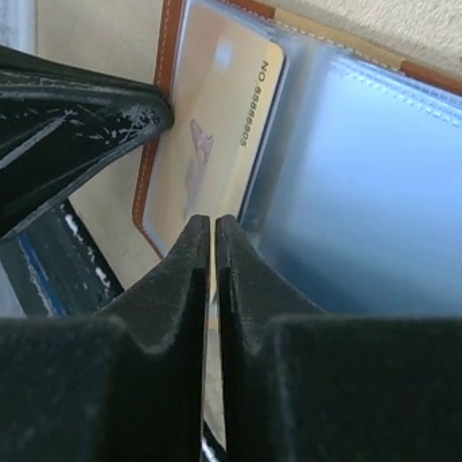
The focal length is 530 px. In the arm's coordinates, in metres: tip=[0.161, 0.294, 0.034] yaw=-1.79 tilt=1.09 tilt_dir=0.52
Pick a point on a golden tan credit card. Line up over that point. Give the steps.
Golden tan credit card: at (226, 63)
Where the gripper would land: (255, 215)
Gap right in the picture ~ -0.012 m
Gap up in the picture ~ 0.044 m
Picture right, in the arm's axes = (cos(yaw), sin(yaw)) = (cos(-1.79), sin(-1.79)) = (-0.217, -0.976)
Picture up, in the arm's axes = (-sin(yaw), cos(yaw)) = (0.976, -0.217)
Move = gap right * picture right + gap up * picture up = -0.012 * (-0.217, -0.976) + 0.044 * (0.976, -0.217) = (0.046, 0.002) m
Target = tip + move = (0.161, 0.294) + (0.046, 0.002) = (0.207, 0.296) m
Distance to move = sqrt(0.046**2 + 0.002**2) = 0.046 m
Lined up to begin with (within 0.02 m)? 0.046 >= 0.02, so no
